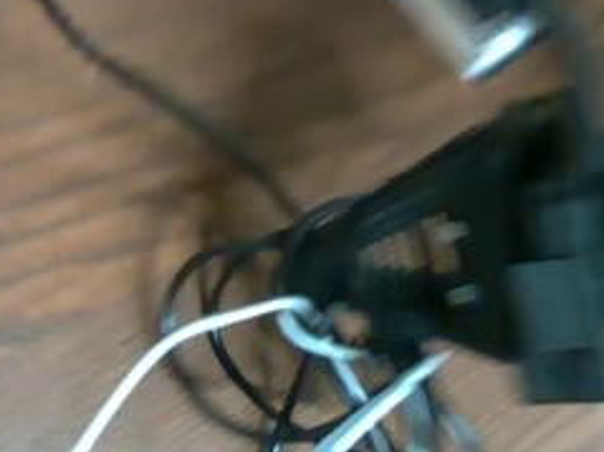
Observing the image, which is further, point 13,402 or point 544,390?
point 13,402

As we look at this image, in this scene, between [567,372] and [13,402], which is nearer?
[567,372]

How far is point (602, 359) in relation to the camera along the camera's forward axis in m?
0.209

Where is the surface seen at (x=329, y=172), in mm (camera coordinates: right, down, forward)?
(12, -24, 367)

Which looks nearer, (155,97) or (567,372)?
(567,372)

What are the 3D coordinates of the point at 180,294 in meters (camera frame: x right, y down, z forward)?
(-0.048, 0.027, 0.325)

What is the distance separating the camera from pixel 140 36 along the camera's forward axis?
333 millimetres

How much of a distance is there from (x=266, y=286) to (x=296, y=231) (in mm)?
66

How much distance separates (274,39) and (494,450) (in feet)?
0.712

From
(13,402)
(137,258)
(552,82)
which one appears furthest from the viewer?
(552,82)

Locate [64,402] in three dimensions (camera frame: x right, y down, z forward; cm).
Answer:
(-8.6, 6.4, 29.7)

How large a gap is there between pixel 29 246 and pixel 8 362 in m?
0.042

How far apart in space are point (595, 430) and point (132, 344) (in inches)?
9.81

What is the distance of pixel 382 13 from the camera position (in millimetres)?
395

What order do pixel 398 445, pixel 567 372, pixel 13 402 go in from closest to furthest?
pixel 567 372
pixel 13 402
pixel 398 445

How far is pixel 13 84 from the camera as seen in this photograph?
305 mm

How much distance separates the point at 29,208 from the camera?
301mm

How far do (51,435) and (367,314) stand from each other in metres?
0.123

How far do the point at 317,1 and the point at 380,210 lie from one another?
0.523 feet

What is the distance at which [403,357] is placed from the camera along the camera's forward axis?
0.271 metres

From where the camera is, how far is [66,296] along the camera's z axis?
303mm

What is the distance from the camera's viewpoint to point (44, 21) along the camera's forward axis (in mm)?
314

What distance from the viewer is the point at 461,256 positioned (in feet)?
0.791
